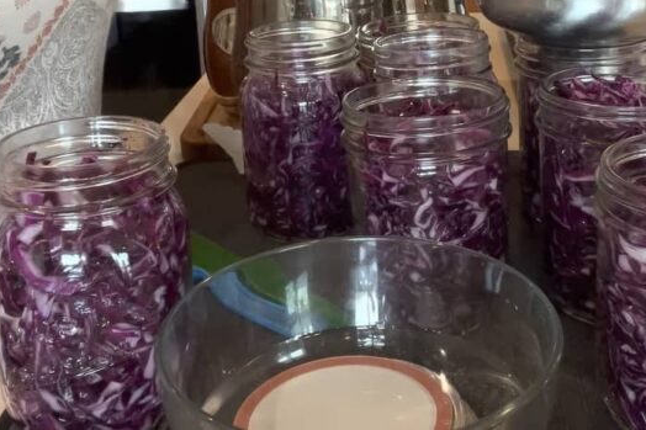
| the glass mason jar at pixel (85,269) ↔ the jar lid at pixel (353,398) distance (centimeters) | 13.2 |
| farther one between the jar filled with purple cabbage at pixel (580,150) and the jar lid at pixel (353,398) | jar filled with purple cabbage |
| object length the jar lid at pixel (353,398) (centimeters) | 9.4 |
